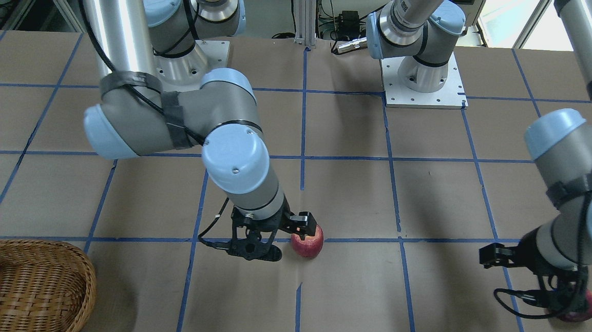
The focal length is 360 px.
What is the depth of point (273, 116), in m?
1.036
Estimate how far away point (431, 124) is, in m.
1.047
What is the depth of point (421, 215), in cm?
90.0
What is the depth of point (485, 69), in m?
1.174
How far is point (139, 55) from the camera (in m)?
0.490
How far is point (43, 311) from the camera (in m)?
0.733
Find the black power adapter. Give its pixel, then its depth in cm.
(347, 23), 223.6 cm
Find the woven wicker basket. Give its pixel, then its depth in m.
(48, 289), 0.751 m
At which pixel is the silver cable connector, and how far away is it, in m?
(345, 46), 1.175 m
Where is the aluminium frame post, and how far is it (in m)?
(304, 10), 1.090 m
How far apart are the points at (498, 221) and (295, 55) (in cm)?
78.8
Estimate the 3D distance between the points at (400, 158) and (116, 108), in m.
0.705
